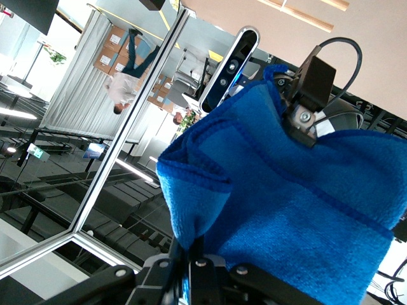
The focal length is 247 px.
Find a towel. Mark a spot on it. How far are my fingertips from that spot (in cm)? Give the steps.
Where the fingertips would meet: at (188, 243), depth: about 16.4 cm
Towel: at (286, 210), depth: about 15.6 cm
Ahead = object depth - fingertip depth = 15.6 - 16.4 = -0.8 cm
Right of the fingertips: about 6.2 cm
Down from the fingertips: about -2.4 cm
Straight-line distance = sqrt(ahead^2 + right^2 + down^2) = sqrt((-0.8)^2 + 6.2^2 + (-2.4)^2) = 6.7 cm
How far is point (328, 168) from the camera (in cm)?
17.9
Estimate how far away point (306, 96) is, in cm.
21.0
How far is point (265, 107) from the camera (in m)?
0.188
